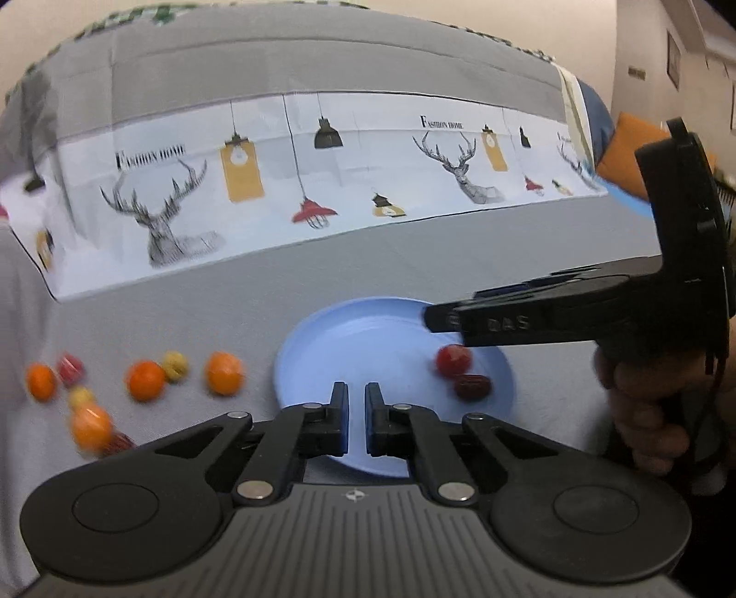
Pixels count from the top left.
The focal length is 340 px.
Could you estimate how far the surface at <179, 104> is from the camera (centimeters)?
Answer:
45.5 cm
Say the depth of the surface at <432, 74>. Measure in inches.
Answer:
26.0 in
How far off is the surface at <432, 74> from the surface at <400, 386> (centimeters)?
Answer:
73.4 cm
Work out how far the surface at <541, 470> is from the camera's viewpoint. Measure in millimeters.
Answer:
61 mm
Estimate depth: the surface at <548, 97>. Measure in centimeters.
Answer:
86.5 cm
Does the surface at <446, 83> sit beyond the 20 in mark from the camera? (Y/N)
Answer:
Y
